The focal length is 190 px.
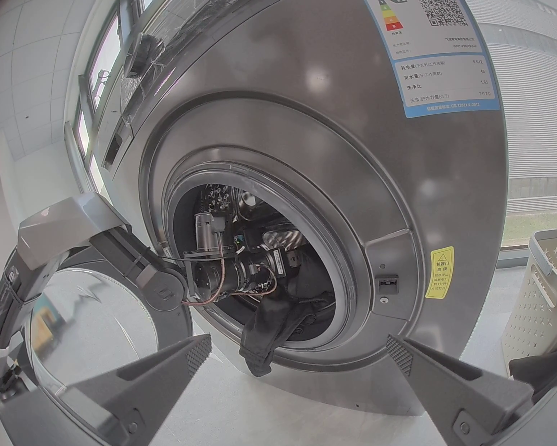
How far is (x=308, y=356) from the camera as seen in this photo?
277 millimetres

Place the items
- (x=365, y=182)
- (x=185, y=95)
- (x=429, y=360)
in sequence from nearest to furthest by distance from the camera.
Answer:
(x=429, y=360) → (x=365, y=182) → (x=185, y=95)

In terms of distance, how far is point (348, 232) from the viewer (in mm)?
155

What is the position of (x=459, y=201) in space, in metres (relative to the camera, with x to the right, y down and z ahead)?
(0.121, -0.018, 0.093)

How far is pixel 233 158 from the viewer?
0.587ft

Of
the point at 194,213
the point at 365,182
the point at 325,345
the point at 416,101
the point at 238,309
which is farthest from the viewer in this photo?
the point at 238,309

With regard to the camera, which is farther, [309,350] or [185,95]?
[309,350]

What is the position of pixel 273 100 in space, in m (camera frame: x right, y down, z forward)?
(-0.005, -0.092, 0.129)

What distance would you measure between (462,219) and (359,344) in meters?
0.199

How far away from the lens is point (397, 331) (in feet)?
0.535

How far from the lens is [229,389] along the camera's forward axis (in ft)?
1.637

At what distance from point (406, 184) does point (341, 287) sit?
0.117 m

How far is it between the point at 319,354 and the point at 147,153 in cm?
40.4

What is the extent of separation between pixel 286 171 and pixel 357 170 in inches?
2.38

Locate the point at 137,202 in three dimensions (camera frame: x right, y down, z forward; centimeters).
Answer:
(-26.5, -4.3, 31.0)

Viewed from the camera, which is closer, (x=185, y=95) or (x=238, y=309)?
(x=185, y=95)

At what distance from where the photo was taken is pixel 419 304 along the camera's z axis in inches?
5.41

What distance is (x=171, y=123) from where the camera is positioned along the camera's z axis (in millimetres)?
190

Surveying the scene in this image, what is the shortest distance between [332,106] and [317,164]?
0.143 feet

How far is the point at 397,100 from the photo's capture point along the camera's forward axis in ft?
0.298

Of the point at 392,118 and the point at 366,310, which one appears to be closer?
the point at 392,118

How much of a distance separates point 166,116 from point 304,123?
16.5cm

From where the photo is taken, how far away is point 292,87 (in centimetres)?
11.8
